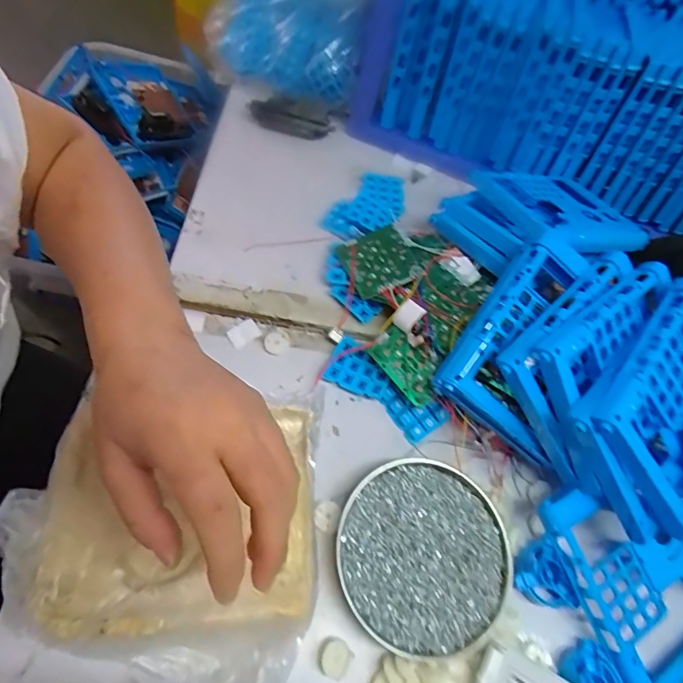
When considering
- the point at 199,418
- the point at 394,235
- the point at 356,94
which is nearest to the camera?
the point at 199,418

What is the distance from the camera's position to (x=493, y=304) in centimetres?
38.0

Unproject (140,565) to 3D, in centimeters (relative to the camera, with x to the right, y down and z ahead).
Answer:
(-13.8, 15.4, 30.9)

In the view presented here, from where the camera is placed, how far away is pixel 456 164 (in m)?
0.57

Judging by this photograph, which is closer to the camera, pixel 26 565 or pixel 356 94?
pixel 26 565

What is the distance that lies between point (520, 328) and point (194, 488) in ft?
0.96

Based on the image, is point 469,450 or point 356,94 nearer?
point 469,450

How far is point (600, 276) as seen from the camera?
0.38 meters

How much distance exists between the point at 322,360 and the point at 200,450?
23.8cm

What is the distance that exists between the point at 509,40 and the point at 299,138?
25.3 centimetres

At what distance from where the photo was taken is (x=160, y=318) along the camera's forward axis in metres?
0.27

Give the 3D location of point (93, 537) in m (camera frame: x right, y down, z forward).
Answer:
(-0.169, 0.133, 0.307)

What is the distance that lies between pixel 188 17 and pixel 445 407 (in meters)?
1.51

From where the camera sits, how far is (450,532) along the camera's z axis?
369mm

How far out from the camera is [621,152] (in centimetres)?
52.1

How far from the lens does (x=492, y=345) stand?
14.40 inches

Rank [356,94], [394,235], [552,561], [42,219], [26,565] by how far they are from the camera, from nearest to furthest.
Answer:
[26,565] → [42,219] → [552,561] → [394,235] → [356,94]

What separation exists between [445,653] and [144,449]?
26.4 cm

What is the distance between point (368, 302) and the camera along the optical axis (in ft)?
1.46

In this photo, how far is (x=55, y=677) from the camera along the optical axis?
288 millimetres

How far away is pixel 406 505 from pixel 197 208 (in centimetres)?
35.3

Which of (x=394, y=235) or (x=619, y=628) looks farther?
(x=394, y=235)

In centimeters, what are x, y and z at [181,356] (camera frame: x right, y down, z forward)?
(-9.0, 0.9, 25.3)
